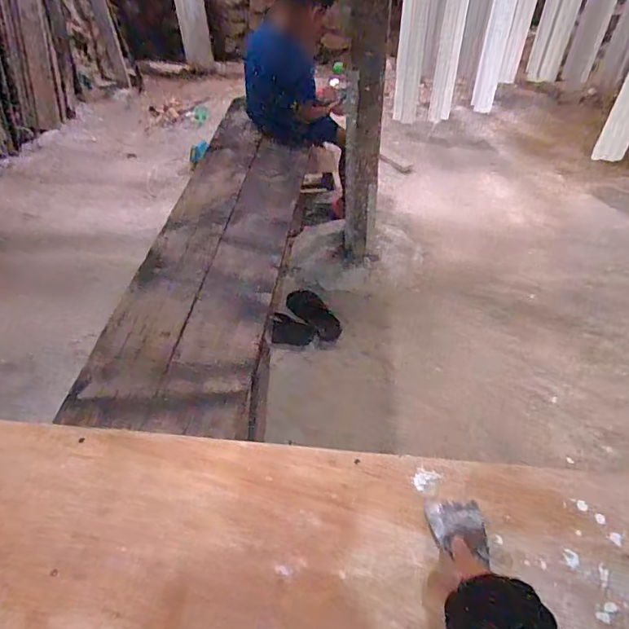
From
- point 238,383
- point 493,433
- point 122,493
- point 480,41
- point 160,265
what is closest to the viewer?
point 122,493

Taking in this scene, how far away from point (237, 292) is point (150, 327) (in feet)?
0.711

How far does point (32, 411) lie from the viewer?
74.97 inches

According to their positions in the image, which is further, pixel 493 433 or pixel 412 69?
pixel 412 69

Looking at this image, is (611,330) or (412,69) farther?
(412,69)

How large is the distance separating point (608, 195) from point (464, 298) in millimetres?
1122

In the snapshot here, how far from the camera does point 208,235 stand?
1.305 meters

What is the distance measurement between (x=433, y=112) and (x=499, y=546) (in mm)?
2474

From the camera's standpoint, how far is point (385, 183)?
2.245m

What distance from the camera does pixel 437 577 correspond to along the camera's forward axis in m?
0.486

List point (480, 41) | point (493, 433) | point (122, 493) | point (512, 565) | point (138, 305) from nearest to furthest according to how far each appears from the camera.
point (512, 565) → point (122, 493) → point (138, 305) → point (493, 433) → point (480, 41)

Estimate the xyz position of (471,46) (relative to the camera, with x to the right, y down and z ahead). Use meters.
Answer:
(0.769, -1.312, 2.301)

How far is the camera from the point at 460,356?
63.04 inches

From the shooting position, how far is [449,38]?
2.301m

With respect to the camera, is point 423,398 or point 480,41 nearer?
point 423,398

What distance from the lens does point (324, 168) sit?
212.2 centimetres

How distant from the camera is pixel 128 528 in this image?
1.811ft

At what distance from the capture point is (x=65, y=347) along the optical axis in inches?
84.15

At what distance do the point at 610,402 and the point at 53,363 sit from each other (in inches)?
85.90

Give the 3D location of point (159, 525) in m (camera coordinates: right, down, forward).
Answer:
(-0.183, 0.248, 0.553)

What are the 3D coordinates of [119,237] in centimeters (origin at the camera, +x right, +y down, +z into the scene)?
(-96.7, -38.1, 232.6)

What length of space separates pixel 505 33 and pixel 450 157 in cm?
61.7

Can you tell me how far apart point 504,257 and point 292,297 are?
918mm
